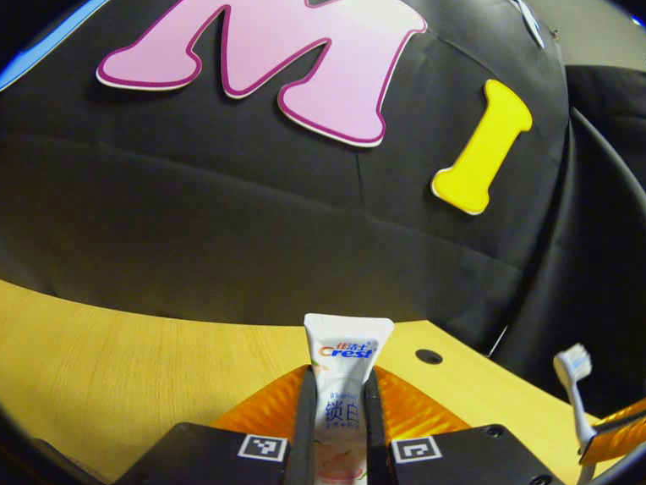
1. What is the depth value of the spot at 409,165 in cm?
Maybe 36.8 cm.
2. What's the depth of the spot at 205,355 in this frame in cm?
That's 30.7 cm.
3. Can you estimate how far the spot at 205,355 is from the spot at 419,318 in cm?
I get 45.0 cm.
4. From the viewpoint of this shot, is the spot at 167,233 under 60 cm away?
yes
5. Between the spot at 409,165 and the spot at 395,217, what's the distance in cm?
Looks like 9.3 cm.
6. At what distance from the camera does the spot at 419,318 appear in cm?
It's roughly 55.5 cm from the lens.
7. What is the depth value of the spot at 246,226 in cm?
The spot at 246,226 sits about 32.8 cm away.
